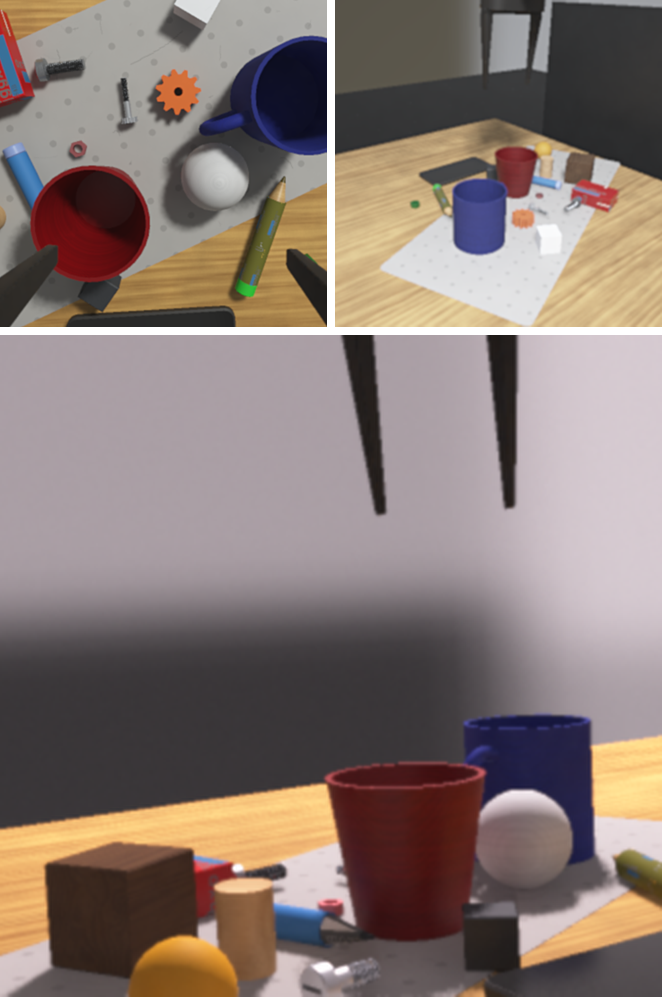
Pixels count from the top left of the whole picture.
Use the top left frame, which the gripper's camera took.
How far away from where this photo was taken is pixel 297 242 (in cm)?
37.8

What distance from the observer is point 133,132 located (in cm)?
36.3

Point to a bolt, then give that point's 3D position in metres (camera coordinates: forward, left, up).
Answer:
(127,103), at (0.349, 0.031, 0.052)

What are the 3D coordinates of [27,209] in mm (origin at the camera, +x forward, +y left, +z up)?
(373, 121, -41)

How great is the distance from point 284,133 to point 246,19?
0.352 feet

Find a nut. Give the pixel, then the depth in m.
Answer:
(74,151), 0.360 m

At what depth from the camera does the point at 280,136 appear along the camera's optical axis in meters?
0.360

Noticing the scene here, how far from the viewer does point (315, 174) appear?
36.9 cm

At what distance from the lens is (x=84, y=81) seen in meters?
0.357

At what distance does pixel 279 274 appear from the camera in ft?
1.256

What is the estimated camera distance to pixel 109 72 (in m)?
0.355

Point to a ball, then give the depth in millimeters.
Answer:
[215,176], 312 millimeters

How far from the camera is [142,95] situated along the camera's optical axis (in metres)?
0.358

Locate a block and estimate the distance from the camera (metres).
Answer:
(99,292), 0.357 metres

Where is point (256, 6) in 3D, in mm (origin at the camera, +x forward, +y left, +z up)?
(347, -82, 140)

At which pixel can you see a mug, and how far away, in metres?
(298,97), 0.355 metres

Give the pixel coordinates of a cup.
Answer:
[92, 222]
